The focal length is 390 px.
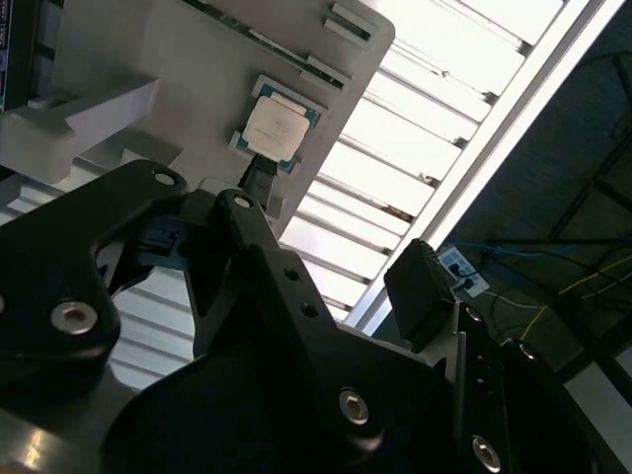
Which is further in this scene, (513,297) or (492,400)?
(513,297)

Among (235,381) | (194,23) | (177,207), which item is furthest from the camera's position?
(194,23)

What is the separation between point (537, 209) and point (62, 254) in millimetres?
1387

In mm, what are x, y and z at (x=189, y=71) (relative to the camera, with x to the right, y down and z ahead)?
(-94, -122, 293)

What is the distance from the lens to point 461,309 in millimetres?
119

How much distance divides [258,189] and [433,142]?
0.23m

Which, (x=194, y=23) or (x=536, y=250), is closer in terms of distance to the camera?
(x=194, y=23)

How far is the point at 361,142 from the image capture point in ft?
1.06

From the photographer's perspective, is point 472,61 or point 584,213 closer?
point 472,61

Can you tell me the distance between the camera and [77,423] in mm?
53

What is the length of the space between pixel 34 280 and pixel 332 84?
249 mm

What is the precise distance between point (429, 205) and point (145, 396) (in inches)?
12.71

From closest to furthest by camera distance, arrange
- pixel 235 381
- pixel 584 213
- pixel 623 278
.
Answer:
1. pixel 235 381
2. pixel 584 213
3. pixel 623 278

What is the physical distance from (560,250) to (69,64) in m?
1.40

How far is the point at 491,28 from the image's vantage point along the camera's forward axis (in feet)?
0.93

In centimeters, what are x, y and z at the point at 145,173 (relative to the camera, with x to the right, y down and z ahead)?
(-4.5, -1.6, 10.3)

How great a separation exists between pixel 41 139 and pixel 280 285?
16.5 centimetres

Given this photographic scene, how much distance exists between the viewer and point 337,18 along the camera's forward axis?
25.7cm

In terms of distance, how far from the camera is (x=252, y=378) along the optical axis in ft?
0.23

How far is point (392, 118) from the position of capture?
31.3 cm

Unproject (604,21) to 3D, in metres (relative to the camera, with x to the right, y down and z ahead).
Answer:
(0.206, -0.151, 0.275)

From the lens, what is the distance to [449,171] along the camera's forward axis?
0.33m

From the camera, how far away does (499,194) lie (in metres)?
1.21
